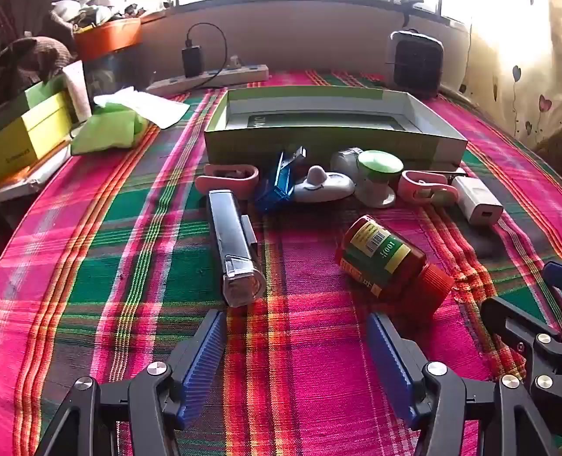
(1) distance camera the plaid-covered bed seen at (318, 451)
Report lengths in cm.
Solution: It's about 7.8 centimeters away.
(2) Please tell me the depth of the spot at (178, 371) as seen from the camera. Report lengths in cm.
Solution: 7.0 centimeters from the camera.
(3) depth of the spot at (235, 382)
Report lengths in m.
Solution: 0.102 meters from the camera.
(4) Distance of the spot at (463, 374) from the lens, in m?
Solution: Somewhere near 0.093 meters.
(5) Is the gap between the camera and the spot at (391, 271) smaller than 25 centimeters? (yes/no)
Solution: Yes.
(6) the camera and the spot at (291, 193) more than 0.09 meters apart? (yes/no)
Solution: Yes.
